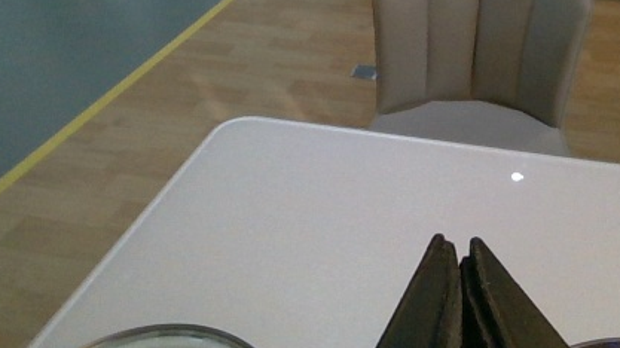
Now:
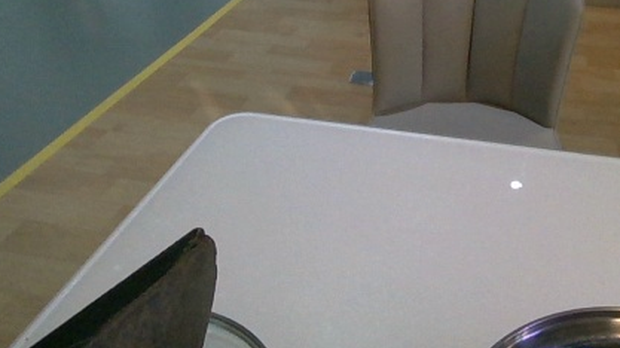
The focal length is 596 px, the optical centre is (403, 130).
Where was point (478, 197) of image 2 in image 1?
[487, 206]
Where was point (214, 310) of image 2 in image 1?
[222, 328]
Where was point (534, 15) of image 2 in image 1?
[541, 13]
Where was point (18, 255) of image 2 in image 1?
[19, 251]
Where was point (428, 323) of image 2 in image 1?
hidden
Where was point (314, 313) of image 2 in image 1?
[322, 329]
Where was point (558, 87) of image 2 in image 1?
[564, 86]
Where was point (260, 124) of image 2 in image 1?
[265, 128]
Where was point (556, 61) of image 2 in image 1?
[563, 60]
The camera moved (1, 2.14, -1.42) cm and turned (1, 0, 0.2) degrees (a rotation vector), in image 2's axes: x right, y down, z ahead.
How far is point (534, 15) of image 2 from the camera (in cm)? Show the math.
In image 1: (541, 13)
Lens distortion: small
Without the rotation = (541, 13) rotated by (-1, 0, -0.2) degrees = (540, 23)
Shift in y = 23 - 15 = 8 px, too small to triangulate
Depth ≈ 134.5 cm
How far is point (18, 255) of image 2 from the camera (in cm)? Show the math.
In image 1: (19, 251)
Lens distortion: small
Without the rotation = (19, 251) rotated by (-1, 0, -0.2) degrees = (18, 263)
Shift in y = 263 - 255 = 8 px, too small to triangulate
Depth ≈ 170.2 cm
